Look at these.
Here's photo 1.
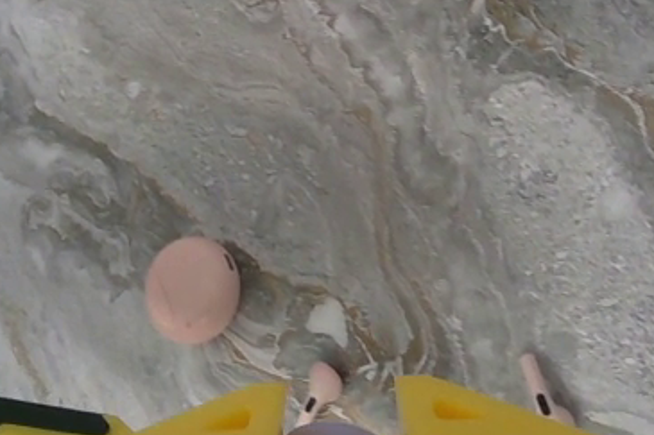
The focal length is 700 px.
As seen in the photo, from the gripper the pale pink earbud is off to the right.
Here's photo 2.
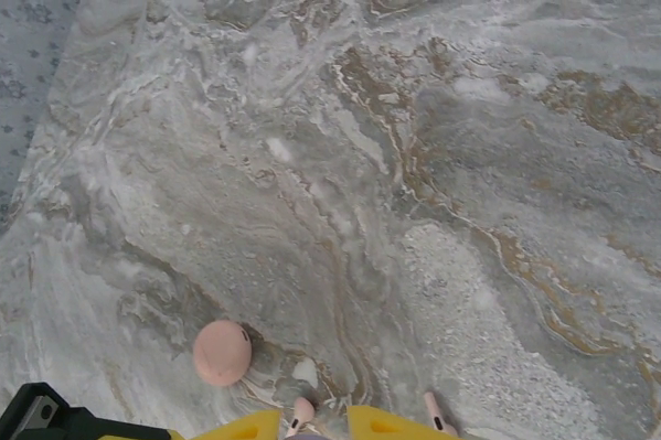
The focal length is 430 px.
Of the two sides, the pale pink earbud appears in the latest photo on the right.
